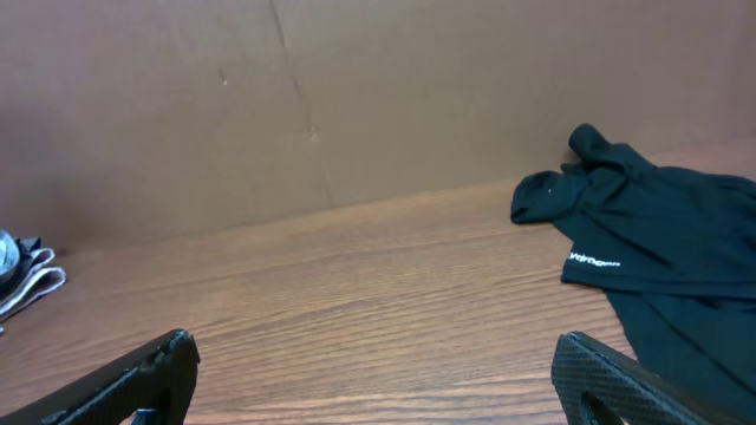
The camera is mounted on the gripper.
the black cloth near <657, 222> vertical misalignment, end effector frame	Down 9.7 cm
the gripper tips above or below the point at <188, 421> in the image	Above
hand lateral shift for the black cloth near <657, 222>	Right 28.1 cm
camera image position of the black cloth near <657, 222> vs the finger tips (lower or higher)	Higher
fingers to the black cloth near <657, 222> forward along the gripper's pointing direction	27.1 cm
